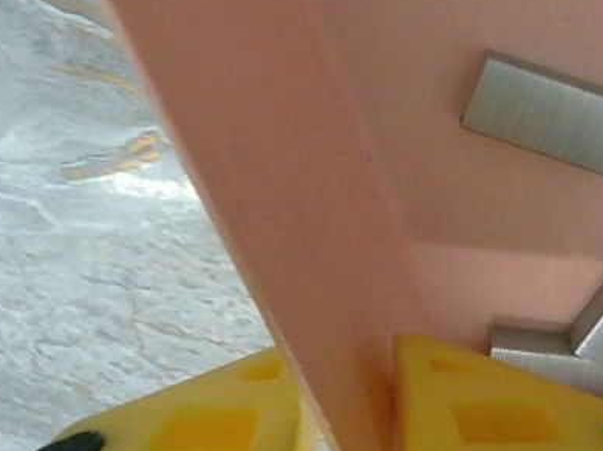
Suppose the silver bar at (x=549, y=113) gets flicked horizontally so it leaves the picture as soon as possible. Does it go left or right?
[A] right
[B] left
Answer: [A]
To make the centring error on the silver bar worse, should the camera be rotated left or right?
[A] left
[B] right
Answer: [A]
